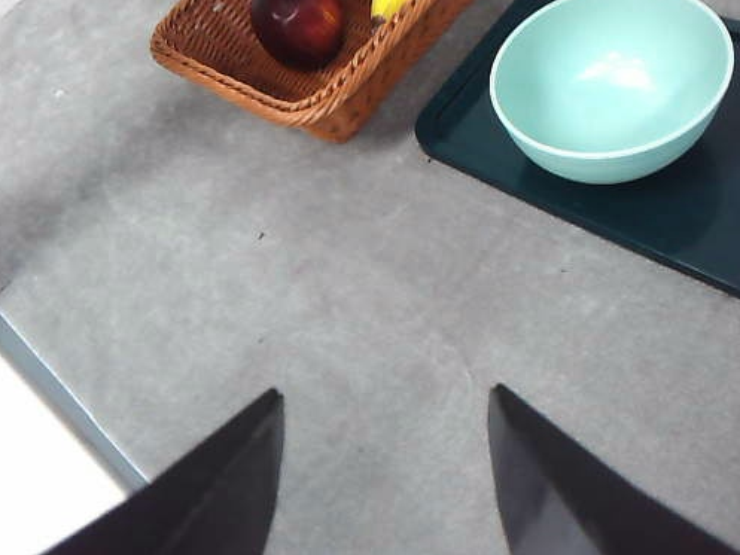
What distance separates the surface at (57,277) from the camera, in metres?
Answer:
~0.50 metres
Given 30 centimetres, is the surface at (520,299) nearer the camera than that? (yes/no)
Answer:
no
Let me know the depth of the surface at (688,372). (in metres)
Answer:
~0.32 metres
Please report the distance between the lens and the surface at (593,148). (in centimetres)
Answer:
~39 centimetres
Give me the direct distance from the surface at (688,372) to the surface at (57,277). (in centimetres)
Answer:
~42 centimetres
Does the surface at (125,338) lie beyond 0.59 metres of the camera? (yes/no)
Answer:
no
